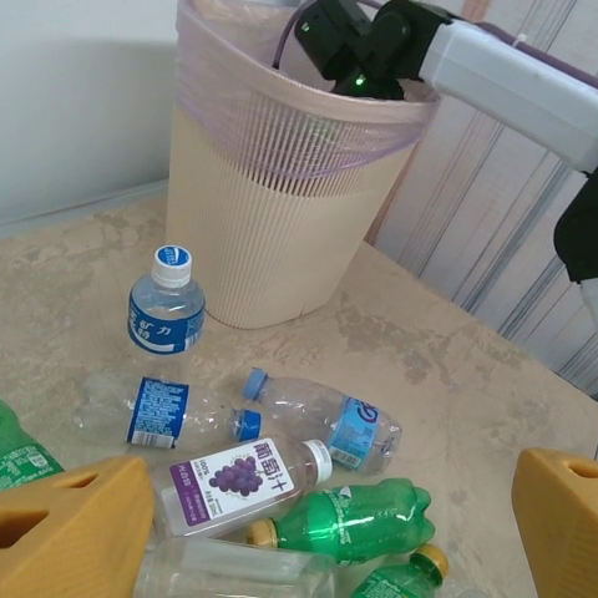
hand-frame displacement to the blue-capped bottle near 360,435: 3.2 cm to the right; 25.1 cm down; 28.9 cm forward.
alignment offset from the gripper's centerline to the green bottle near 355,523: 2.3 cm to the right; 26.0 cm down.
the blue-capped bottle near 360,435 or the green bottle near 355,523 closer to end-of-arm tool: The green bottle.
